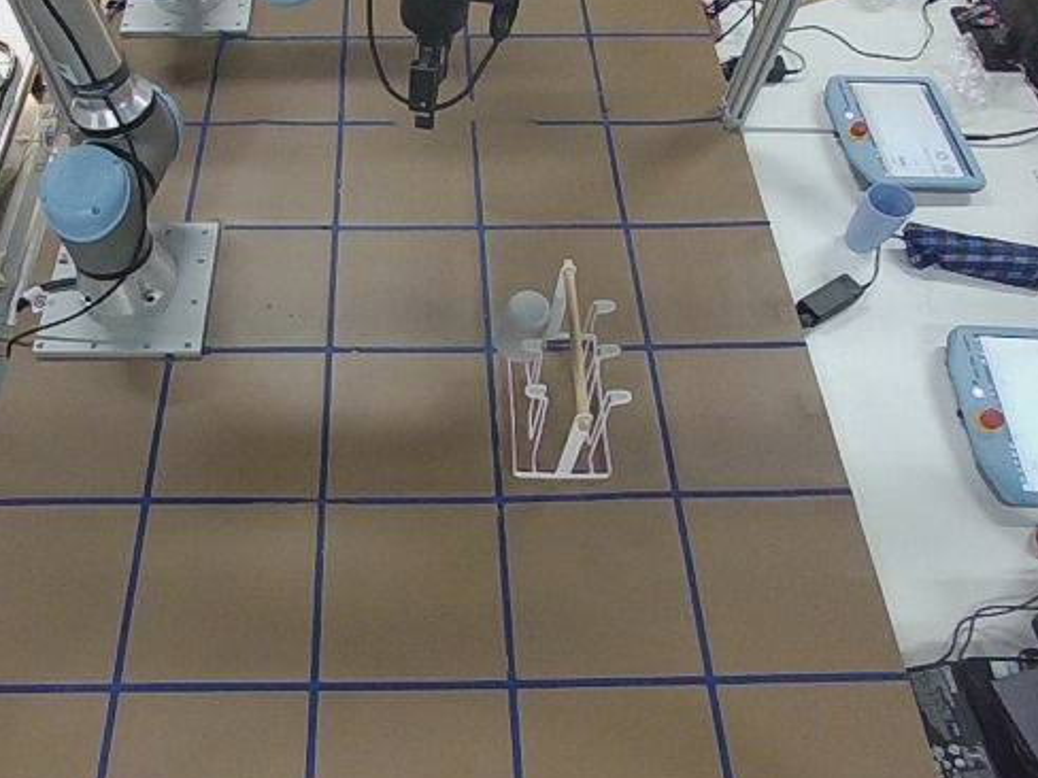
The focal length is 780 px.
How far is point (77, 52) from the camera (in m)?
0.977
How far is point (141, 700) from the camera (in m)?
0.938
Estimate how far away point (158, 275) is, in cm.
116.6
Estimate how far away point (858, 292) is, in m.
1.305
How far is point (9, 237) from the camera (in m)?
2.315
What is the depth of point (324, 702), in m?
0.934
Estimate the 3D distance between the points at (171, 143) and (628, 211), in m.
0.735
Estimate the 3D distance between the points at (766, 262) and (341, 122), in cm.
76.4
